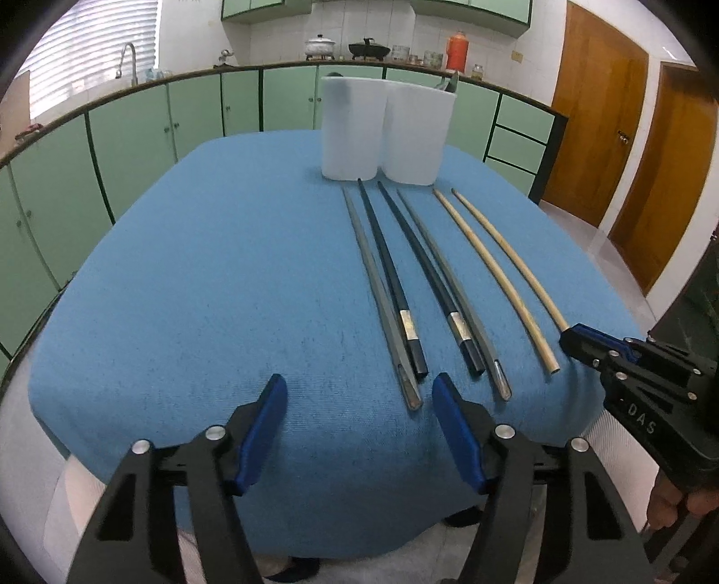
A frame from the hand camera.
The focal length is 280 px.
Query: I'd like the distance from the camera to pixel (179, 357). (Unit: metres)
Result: 0.127 metres.
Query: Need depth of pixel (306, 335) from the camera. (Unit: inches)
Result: 5.8 inches.
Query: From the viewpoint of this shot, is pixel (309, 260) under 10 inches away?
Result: Yes.
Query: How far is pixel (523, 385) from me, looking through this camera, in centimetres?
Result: 13.5 centimetres.
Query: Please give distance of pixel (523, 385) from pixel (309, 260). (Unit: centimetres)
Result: 16.0 centimetres.
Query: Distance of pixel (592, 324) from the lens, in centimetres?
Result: 17.5 centimetres.
